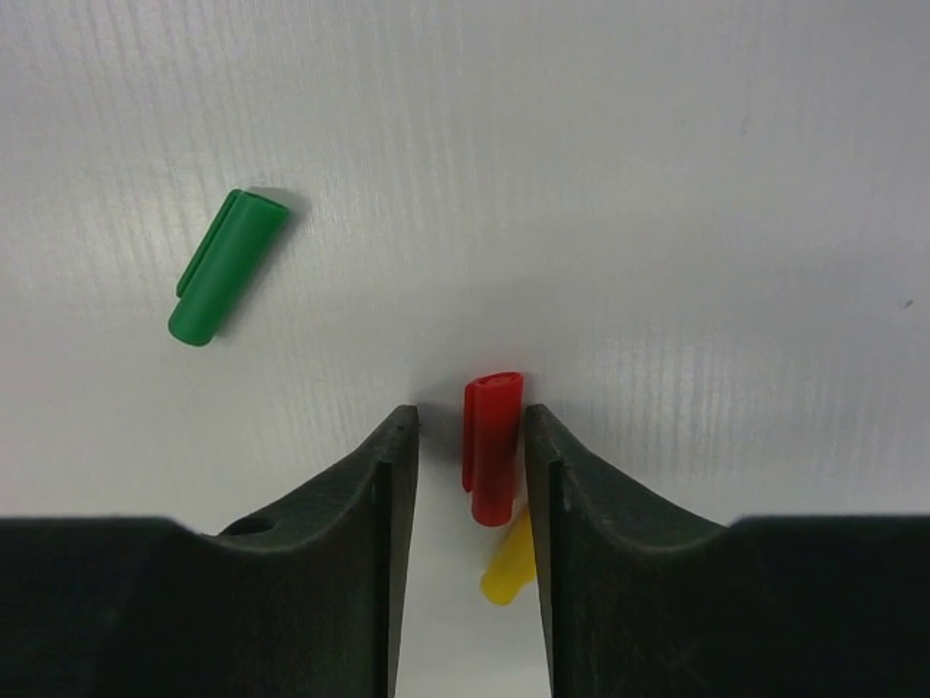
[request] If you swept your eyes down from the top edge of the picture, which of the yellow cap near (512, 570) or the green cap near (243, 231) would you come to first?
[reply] the green cap
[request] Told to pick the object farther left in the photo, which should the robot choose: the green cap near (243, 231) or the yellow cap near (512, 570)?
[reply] the green cap
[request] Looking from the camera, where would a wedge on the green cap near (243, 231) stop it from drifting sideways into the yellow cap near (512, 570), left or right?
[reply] right
